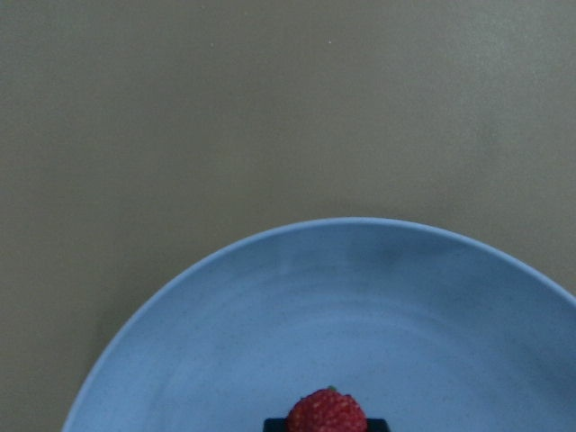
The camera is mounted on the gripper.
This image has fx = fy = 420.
In the real scene, the spot at pixel (240,401) and the spot at pixel (446,91) are separated by 16.8cm, point to point.
The range from the camera to the spot at pixel (313,390) is 17.2cm.
Of the two, the spot at pixel (247,279) and the spot at pixel (520,63), the one nearest the camera is the spot at pixel (247,279).
From where the picture was taken, the spot at pixel (245,154) is about 20.2cm away.
From the lens, the spot at pixel (446,91) is about 19.8cm away.
The depth at the spot at pixel (59,88) is 22.1cm.
The image puts the spot at pixel (240,401) at a depth of 17.3cm.
